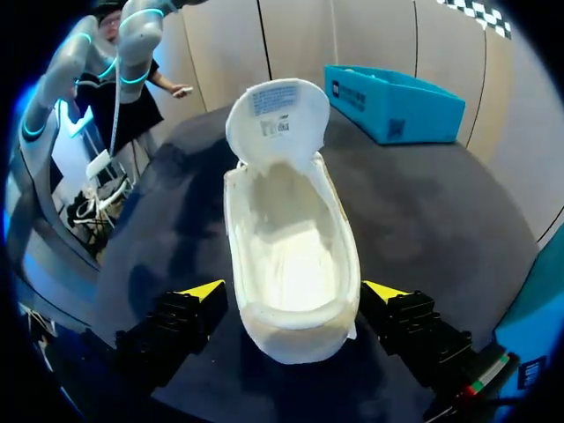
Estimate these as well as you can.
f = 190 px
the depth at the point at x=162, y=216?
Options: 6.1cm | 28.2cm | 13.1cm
28.2cm
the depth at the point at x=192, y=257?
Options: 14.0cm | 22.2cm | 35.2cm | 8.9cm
22.2cm
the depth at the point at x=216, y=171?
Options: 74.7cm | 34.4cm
34.4cm
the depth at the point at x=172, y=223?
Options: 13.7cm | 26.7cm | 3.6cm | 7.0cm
26.7cm
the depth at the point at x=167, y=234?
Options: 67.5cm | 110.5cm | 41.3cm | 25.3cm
25.3cm
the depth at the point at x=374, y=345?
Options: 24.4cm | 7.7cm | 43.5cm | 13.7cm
13.7cm
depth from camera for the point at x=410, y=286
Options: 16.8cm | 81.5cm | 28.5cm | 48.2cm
16.8cm
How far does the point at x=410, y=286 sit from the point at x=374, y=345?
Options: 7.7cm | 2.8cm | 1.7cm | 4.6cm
7.7cm
